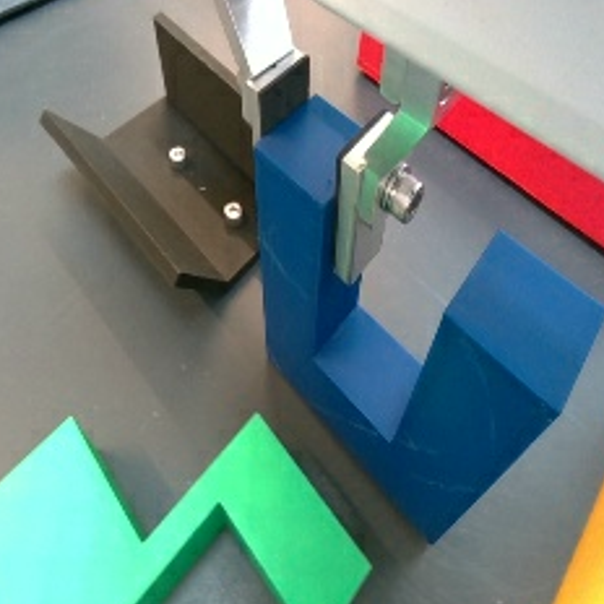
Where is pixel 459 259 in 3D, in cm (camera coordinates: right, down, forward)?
(9.4, -1.9, 24.4)

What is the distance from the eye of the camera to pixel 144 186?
242mm

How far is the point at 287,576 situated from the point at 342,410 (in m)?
0.057

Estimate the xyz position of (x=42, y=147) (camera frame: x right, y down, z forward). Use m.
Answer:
(-0.169, -0.076, 0.260)

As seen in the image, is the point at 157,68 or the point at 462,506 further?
the point at 157,68

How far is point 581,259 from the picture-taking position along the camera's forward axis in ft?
0.825

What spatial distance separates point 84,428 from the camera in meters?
0.186

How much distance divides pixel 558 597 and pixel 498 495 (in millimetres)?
35

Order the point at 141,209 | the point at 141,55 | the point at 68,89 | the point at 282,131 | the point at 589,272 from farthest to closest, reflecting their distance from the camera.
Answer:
the point at 141,55 → the point at 68,89 → the point at 589,272 → the point at 141,209 → the point at 282,131

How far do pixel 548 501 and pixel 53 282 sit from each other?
263 mm

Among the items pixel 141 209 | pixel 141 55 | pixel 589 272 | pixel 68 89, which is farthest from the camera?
pixel 141 55

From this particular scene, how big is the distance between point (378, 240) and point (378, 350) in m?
0.051

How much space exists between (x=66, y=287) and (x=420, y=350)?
0.632 ft

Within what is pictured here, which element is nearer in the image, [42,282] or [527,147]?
[42,282]

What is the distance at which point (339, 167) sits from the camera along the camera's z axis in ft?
0.389

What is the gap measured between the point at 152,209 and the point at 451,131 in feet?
0.667

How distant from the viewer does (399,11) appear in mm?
72

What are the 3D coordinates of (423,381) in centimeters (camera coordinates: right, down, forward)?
(3.7, 1.8, 12.6)

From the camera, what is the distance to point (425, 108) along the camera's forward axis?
10.5 cm

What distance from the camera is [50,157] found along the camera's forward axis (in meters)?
0.256

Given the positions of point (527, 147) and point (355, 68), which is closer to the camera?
point (527, 147)

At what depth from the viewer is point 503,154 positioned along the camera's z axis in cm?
26.7

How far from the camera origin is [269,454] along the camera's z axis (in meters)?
0.158
